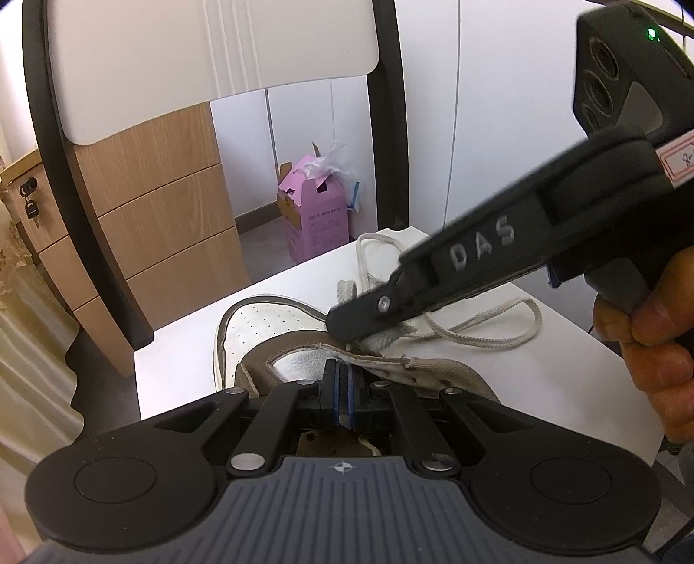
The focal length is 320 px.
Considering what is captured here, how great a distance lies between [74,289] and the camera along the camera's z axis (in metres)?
0.462

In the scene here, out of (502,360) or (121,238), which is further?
(121,238)

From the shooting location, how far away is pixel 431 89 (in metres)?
0.484

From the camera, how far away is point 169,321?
2.125 feet

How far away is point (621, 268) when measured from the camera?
85mm

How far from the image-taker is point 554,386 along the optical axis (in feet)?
0.659

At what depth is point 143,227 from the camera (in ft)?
1.688

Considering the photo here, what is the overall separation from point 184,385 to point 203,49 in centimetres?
26.8

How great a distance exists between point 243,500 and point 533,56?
53.5 centimetres

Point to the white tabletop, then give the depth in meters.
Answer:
(182, 377), 0.235 meters

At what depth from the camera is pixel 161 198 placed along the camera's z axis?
51.1 cm

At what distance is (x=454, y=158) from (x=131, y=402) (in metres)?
0.881

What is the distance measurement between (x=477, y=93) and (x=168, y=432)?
0.562 meters

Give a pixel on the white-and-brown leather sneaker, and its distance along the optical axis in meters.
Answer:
(277, 333), 0.179 meters

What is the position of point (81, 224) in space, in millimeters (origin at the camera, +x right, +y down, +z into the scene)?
(-201, -51, 187)

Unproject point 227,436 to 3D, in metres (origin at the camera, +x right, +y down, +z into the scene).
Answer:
(-0.030, 0.038, 0.075)

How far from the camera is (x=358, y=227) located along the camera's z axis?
2.840ft

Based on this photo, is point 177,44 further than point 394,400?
Yes

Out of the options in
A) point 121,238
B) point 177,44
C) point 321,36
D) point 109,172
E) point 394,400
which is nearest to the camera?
point 394,400
